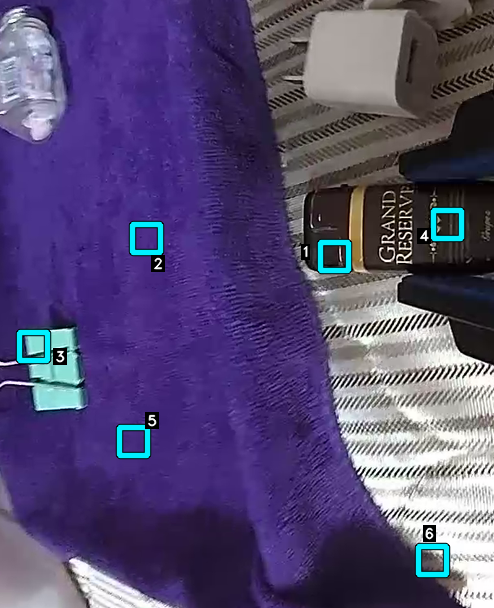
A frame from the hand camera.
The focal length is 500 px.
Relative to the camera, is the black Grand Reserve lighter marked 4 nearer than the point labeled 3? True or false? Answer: True
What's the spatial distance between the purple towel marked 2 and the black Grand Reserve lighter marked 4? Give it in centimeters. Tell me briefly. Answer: Straight line: 12.9cm.
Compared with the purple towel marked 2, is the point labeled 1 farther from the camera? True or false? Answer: False
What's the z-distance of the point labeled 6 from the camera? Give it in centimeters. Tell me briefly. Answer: 14.0cm from the camera.
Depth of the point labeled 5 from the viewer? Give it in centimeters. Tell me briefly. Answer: Maybe 22.0cm.
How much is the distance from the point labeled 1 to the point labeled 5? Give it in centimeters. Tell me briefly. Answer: About 14.0cm.
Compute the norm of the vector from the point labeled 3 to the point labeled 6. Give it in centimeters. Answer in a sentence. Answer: That's roughly 20.1cm.
